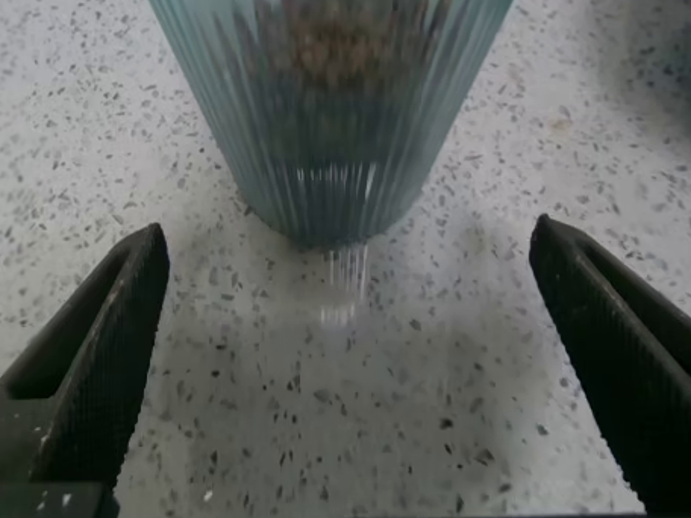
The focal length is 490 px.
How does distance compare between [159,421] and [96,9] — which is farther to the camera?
[96,9]

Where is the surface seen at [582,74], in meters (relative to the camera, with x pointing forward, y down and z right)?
(0.205, -0.075, 0.096)

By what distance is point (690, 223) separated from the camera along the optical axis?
0.180m

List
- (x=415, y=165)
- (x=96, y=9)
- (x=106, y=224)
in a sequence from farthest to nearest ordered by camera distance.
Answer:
(x=96, y=9) → (x=106, y=224) → (x=415, y=165)

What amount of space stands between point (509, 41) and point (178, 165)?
14.8 centimetres

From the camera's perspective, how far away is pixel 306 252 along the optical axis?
0.171m

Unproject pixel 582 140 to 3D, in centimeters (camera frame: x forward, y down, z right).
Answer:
(19.2, -4.5, 9.0)

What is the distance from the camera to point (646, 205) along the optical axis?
182mm

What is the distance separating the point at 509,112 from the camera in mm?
197

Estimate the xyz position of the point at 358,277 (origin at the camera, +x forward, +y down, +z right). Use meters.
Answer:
(0.168, 0.006, 0.004)

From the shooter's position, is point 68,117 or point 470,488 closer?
point 470,488

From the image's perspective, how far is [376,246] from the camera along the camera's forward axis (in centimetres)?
17.3

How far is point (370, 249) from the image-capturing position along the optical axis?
0.172 metres

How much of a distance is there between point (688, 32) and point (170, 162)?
22.1 cm

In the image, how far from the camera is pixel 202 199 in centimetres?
17.9

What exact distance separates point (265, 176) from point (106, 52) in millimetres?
131

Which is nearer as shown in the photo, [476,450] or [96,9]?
[476,450]

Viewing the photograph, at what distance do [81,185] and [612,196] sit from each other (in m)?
0.197

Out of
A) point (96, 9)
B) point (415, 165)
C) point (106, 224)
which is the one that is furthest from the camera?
point (96, 9)

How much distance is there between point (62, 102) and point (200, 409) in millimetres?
142

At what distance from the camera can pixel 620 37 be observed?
21.3 cm

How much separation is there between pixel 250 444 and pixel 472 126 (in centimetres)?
14.1

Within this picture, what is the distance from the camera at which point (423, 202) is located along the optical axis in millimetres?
180
